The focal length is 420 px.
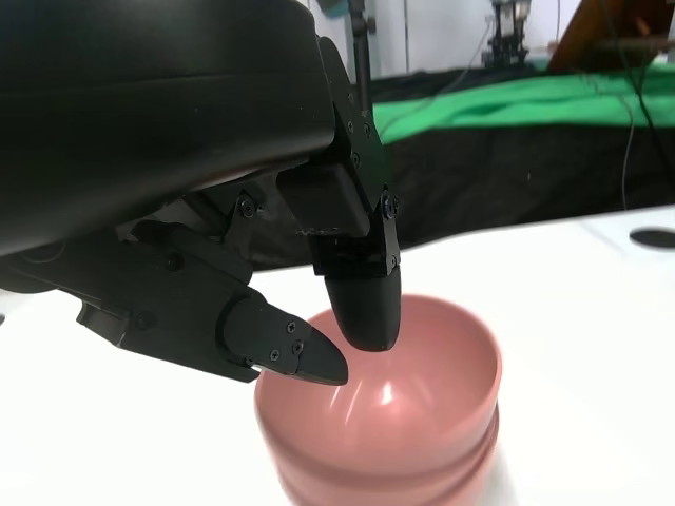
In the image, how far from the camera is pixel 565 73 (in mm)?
902

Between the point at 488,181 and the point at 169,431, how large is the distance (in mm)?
611

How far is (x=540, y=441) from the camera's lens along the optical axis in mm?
259

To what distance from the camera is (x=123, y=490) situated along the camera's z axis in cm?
26.3

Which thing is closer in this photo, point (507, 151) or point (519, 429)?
point (519, 429)

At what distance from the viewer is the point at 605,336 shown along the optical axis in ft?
1.095

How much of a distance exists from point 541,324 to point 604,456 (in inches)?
5.25

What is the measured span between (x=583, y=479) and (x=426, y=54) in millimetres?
1584

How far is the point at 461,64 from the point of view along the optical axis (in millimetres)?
1559

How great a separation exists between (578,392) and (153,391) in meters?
0.326

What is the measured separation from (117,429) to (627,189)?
781 mm

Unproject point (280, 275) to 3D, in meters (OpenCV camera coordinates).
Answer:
(-0.075, 0.027, 0.500)

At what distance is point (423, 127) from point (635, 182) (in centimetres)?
36.1

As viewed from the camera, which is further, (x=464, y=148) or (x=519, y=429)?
(x=464, y=148)

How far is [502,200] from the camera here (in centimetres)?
72.1

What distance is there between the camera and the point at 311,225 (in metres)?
0.137

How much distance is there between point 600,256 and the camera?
446mm

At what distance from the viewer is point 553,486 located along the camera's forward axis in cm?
23.1

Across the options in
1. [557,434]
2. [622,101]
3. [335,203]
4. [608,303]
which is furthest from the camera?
[622,101]

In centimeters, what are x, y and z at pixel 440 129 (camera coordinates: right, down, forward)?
(16.1, -20.6, 69.2)

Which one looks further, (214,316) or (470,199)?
(470,199)

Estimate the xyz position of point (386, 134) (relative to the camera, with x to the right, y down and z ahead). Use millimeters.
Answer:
(74, -202, 712)

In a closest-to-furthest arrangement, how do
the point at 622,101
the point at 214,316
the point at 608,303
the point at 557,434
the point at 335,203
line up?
the point at 214,316 → the point at 335,203 → the point at 557,434 → the point at 608,303 → the point at 622,101
